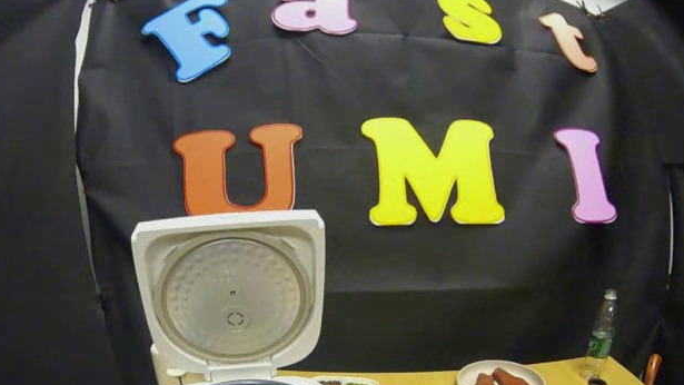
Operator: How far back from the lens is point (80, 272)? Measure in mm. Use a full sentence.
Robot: From the viewpoint of this photo, point (80, 272) is 710 millimeters away.
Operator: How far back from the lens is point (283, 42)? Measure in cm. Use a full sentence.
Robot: Along the camera's viewing axis, point (283, 42) is 91.2 centimeters out.
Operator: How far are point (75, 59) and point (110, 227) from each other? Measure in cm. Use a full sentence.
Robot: The distance separating point (75, 59) and point (110, 227) is roughly 61.4 centimeters.
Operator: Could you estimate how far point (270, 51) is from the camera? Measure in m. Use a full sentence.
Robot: Looking through the camera, point (270, 51) is about 0.907 meters away.
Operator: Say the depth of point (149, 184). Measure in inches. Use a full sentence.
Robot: Seen from the camera, point (149, 184) lies at a depth of 32.5 inches.
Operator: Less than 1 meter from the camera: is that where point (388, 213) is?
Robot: Yep
